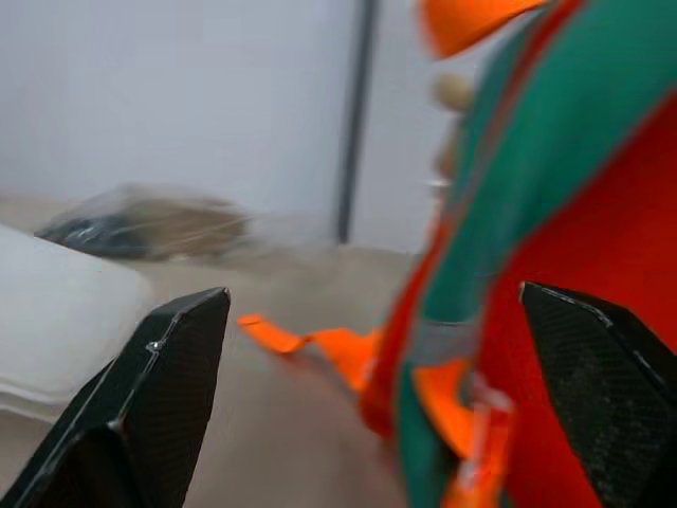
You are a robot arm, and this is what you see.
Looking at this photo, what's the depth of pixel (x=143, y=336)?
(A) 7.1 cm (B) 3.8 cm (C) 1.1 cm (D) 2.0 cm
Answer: (A)
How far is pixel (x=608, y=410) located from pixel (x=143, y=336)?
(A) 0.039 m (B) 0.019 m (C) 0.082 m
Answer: (C)
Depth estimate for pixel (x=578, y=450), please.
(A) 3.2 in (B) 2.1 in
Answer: (A)
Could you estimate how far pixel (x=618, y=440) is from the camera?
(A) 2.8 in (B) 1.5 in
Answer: (A)
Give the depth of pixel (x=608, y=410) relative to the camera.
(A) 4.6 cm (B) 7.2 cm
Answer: (B)
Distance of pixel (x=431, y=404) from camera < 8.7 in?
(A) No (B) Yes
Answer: (B)
